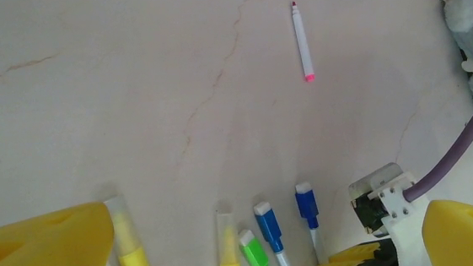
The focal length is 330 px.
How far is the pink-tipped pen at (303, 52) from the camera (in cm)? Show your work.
True span ≈ 8.9 cm
Endpoints: (293, 1), (310, 81)
Apparent span = √((310 - 293)² + (81 - 1)²) = 82 px
Distance = focal length × true span / apparent span = 330 × 8.9 / 82 = 35.8 cm
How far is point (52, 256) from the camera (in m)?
0.071
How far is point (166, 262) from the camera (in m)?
0.225
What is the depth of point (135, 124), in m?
0.234
